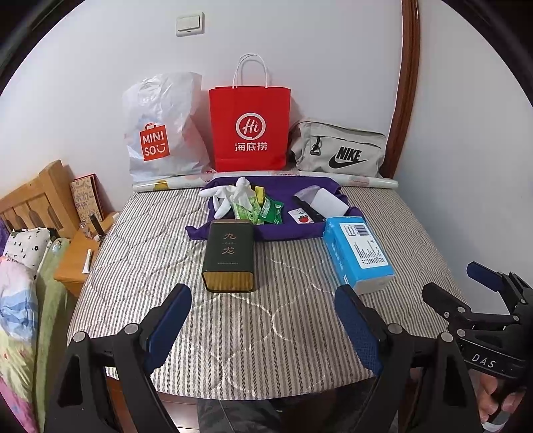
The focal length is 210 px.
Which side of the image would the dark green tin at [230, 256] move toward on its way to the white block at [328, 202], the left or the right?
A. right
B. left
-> A. right
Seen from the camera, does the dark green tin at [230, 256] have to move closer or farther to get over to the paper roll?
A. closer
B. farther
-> B. farther
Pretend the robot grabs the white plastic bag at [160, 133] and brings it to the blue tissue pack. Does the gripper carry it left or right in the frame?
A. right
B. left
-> A. right
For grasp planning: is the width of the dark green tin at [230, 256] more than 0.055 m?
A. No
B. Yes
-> B. Yes
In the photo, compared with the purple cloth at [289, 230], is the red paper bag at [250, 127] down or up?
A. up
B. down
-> A. up
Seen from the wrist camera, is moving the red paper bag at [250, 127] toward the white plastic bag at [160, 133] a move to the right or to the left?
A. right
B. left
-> B. left
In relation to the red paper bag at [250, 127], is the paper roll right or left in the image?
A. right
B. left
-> A. right
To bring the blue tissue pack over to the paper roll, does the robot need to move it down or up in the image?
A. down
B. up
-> B. up
